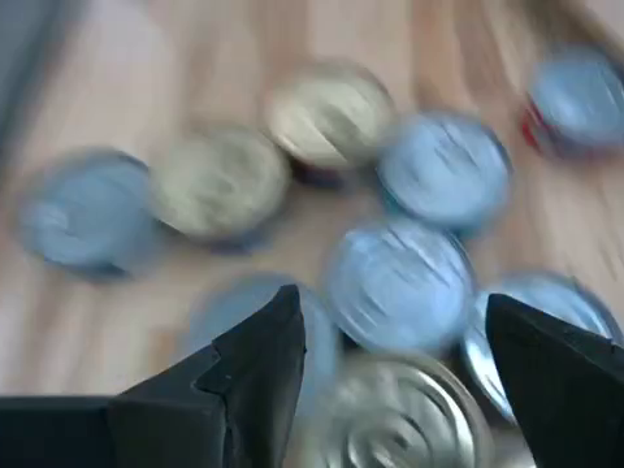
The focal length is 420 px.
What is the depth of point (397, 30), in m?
0.385
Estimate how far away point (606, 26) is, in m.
0.314
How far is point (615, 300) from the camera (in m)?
0.265
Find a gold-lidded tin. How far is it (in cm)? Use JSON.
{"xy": [398, 415], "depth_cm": 20.1}
